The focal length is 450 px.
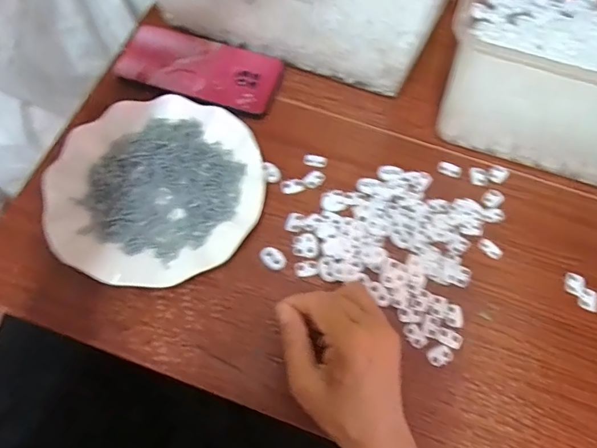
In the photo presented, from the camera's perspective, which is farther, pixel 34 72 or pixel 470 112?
pixel 34 72

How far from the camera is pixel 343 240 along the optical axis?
0.40 meters

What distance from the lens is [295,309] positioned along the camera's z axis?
334 millimetres

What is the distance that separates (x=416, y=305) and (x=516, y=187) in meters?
0.16

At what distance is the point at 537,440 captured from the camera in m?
0.35

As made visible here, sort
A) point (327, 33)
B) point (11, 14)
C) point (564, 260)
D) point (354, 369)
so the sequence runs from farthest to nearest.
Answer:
point (11, 14) → point (327, 33) → point (564, 260) → point (354, 369)

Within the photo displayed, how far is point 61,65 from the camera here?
0.69 metres

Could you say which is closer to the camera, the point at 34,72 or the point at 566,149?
the point at 566,149

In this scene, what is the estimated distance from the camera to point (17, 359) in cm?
46.5

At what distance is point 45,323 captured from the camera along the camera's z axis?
0.38 metres

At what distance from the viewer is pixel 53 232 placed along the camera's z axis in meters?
0.38

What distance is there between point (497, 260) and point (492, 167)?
0.10m

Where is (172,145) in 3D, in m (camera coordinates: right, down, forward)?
(-0.118, -0.073, 0.420)

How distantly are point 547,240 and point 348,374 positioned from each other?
0.24 metres

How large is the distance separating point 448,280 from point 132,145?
12.30 inches

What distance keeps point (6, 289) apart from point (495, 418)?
1.363ft

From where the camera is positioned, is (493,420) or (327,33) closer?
(493,420)

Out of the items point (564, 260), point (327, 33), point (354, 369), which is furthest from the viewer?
point (327, 33)

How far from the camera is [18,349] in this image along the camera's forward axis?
0.47 m

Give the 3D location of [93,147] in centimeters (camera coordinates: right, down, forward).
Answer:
(-19.0, -7.0, 41.6)

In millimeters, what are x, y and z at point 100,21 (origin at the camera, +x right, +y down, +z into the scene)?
(-320, -326, 725)

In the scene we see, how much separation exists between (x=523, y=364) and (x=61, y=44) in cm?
73.6

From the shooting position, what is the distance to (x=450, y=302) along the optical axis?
386mm
